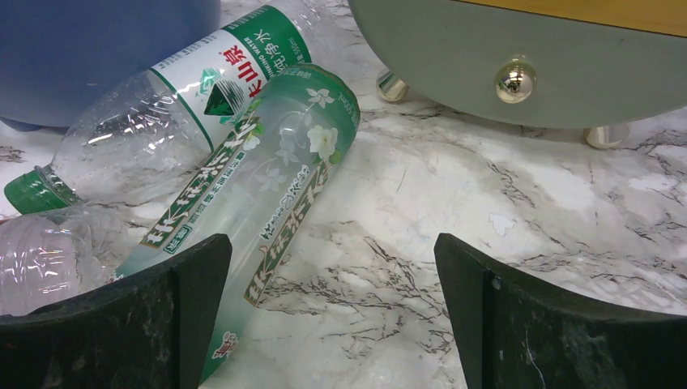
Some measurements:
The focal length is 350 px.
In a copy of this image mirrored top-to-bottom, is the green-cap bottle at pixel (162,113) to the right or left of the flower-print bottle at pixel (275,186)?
left
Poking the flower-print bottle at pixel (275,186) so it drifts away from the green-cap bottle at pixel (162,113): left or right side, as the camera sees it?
left
